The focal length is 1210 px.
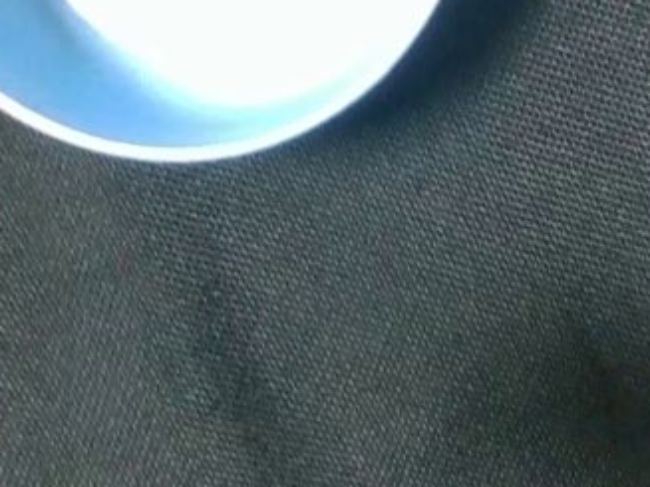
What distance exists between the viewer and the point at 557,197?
28.0 cm

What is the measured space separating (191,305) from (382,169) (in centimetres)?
5.5

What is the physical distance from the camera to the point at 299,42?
0.908 ft

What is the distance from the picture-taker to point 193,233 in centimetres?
28.6

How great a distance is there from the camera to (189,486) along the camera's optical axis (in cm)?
29.5

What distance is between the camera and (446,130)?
0.917 feet

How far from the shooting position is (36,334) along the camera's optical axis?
29.1 cm

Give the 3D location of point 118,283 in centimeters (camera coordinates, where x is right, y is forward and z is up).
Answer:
(-4.9, 28.8, -0.9)

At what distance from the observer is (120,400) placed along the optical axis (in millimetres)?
293

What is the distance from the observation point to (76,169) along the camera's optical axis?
0.934 feet

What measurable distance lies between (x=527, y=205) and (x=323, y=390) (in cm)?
6.6

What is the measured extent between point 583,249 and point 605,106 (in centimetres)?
3.3

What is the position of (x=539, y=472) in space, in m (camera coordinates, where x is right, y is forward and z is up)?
(0.053, 0.291, -0.056)

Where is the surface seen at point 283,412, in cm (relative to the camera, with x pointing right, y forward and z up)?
(-1.0, 29.3, -4.1)

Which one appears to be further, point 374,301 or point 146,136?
point 374,301

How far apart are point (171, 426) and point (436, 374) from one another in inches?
2.56

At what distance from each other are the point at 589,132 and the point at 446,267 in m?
0.045

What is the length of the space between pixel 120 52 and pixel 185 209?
38 millimetres

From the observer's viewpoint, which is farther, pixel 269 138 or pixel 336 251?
pixel 336 251

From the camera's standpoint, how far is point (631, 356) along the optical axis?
285 millimetres

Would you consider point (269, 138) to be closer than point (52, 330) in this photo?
Yes
